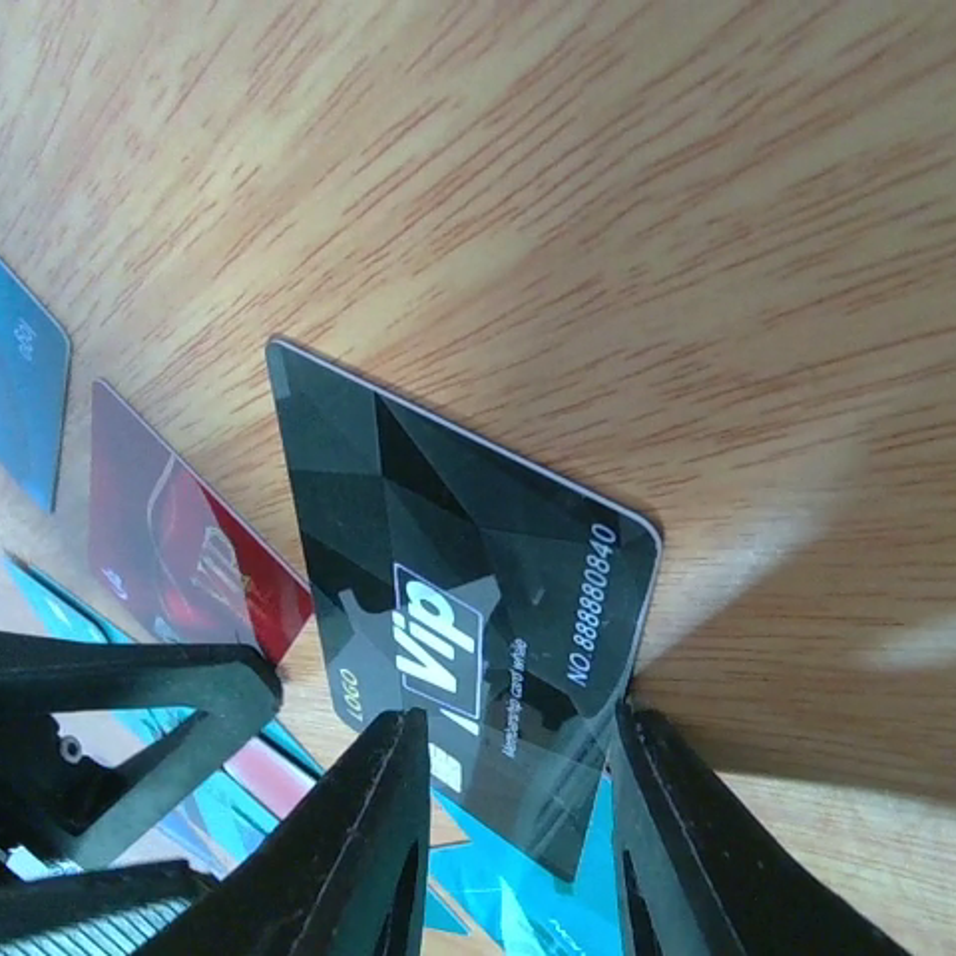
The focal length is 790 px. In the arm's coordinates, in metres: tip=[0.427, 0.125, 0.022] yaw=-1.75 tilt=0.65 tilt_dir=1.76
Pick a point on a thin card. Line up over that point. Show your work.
Thin card: pixel (484, 586)
Going straight down, the gripper lands at: (560, 701)
Gap right in the image ~ -0.011 m
Gap up in the image ~ 0.014 m
Image right, in the arm's axes = (cos(yaw), sin(yaw)) = (cos(-1.75), sin(-1.75)) = (-0.178, -0.984)
Image up, in the arm's axes = (-sin(yaw), cos(yaw)) = (0.984, -0.178)
Move = gap right * image right + gap up * image up = -0.011 * (-0.178, -0.984) + 0.014 * (0.984, -0.178) = (0.016, 0.008) m
New position = tip + move = (0.427, 0.125) + (0.016, 0.008) = (0.443, 0.133) m
Distance to move = sqrt(0.016**2 + 0.008**2) = 0.018 m
Lined up already (within 0.02 m)? 0.018 < 0.02, so yes
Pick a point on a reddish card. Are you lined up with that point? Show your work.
Reddish card: pixel (174, 552)
Going straight down, the gripper lands at: (560, 701)
Gap right in the image ~ -0.090 m
Gap up in the image ~ -0.023 m (as if seen from straight overhead; perspective puts the point's pixel above the landing spot)
Image right, in the arm's axes = (cos(yaw), sin(yaw)) = (cos(-1.75), sin(-1.75)) = (-0.178, -0.984)
Image up, in the arm's axes = (-sin(yaw), cos(yaw)) = (0.984, -0.178)
Move = gap right * image right + gap up * image up = -0.090 * (-0.178, -0.984) + (-0.023) * (0.984, -0.178) = (-0.007, 0.093) m
New position = tip + move = (0.427, 0.125) + (-0.007, 0.093) = (0.420, 0.218) m
Distance to move = sqrt((-0.007)**2 + 0.093**2) = 0.093 m
Lined up (within 0.02 m)? 0.093 >= 0.02, so no
